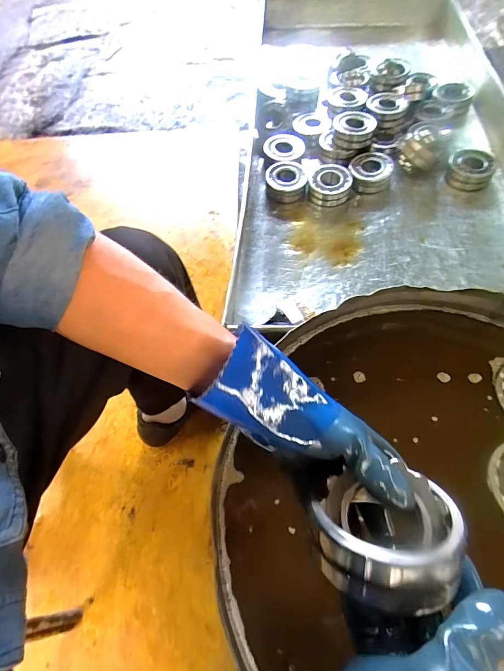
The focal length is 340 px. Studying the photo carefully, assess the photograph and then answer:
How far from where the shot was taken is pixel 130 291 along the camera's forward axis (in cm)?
27.8

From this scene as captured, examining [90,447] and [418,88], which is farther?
[418,88]

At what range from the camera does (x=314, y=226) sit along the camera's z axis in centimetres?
94.0

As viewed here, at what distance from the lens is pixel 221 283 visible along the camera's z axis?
103.4 cm

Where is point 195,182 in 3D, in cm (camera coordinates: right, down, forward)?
(-26.0, -70.8, 155.9)

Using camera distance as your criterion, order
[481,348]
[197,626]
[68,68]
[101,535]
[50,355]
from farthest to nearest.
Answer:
[68,68], [101,535], [197,626], [481,348], [50,355]

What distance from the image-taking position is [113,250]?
286mm

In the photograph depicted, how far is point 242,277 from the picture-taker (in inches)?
33.01

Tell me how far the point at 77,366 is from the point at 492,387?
1.785 ft

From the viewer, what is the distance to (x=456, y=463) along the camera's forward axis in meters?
0.430

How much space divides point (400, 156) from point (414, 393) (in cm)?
77.0

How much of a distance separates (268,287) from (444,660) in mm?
709

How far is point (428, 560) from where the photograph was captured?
22.1cm

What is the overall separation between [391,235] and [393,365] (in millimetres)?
526

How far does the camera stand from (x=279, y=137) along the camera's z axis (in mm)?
1022

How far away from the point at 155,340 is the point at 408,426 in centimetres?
35.8

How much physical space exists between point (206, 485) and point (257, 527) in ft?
0.479

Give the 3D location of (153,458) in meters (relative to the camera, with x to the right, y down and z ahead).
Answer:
(-0.228, 0.285, 0.778)

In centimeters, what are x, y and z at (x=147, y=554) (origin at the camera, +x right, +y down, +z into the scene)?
(-21.4, 44.8, 69.0)

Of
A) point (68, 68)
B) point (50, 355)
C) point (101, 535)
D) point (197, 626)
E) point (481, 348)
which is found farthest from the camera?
point (68, 68)

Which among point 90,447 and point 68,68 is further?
point 68,68

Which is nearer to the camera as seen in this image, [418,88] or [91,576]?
[91,576]

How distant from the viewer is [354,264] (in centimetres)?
85.7
